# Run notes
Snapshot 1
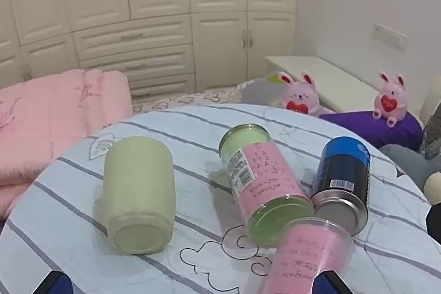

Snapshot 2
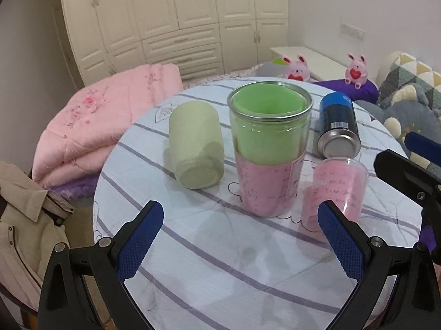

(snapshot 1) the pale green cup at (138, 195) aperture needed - 74 millimetres
